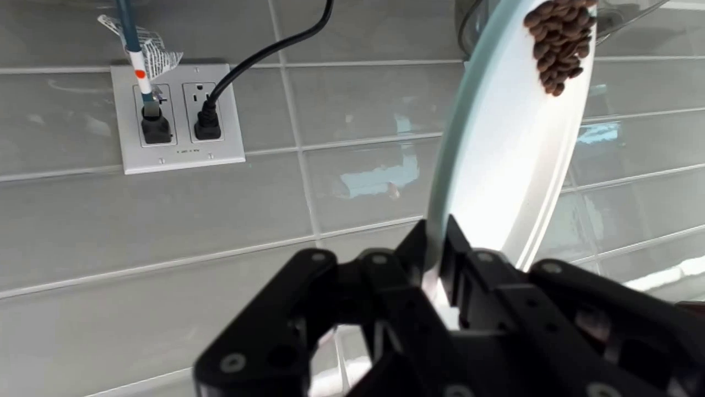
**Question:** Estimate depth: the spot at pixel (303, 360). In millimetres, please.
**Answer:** ~87 millimetres

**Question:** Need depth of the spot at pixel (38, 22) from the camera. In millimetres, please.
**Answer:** ~399 millimetres

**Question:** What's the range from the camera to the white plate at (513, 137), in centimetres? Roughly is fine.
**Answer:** ~21 centimetres

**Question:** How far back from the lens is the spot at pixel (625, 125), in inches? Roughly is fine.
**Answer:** ~26 inches

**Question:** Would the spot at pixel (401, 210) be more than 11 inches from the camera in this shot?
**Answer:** Yes

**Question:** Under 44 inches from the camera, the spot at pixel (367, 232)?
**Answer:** Yes

